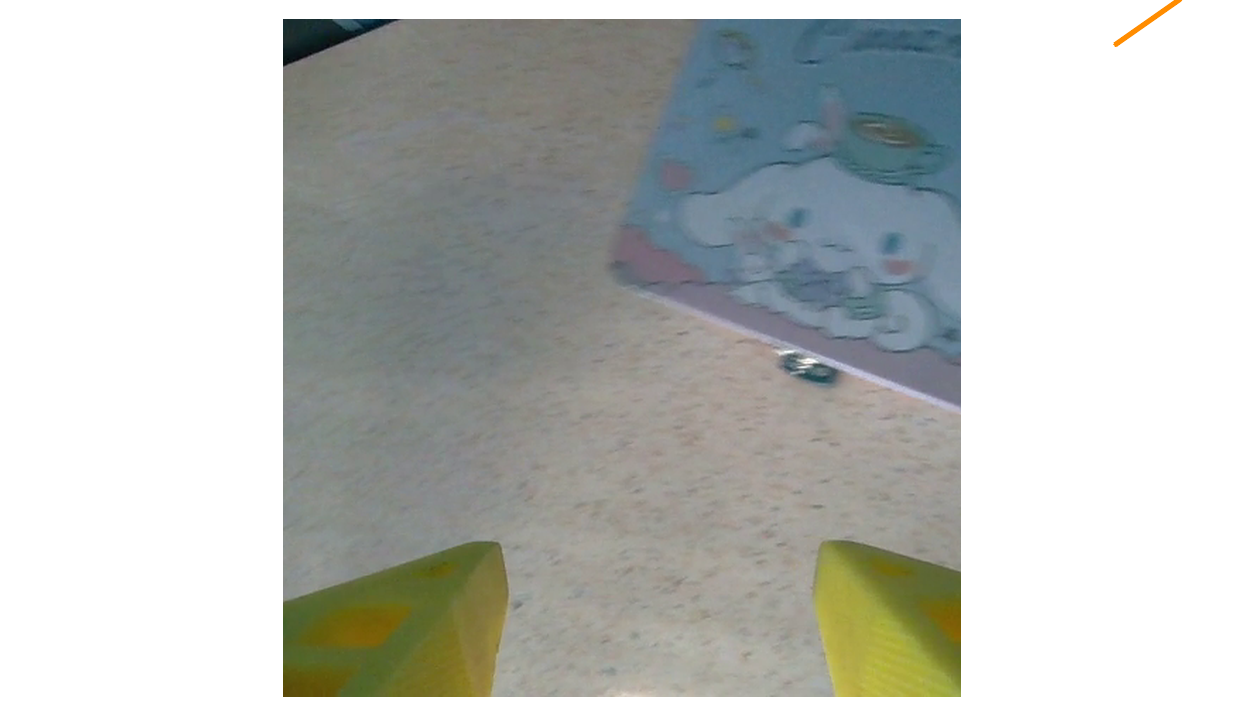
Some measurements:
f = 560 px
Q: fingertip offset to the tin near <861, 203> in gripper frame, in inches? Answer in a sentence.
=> The move that takes the tool tip to the tin near <861, 203>, in its own frame, is 2.9 inches right, 1.4 inches up and 5.2 inches forward.
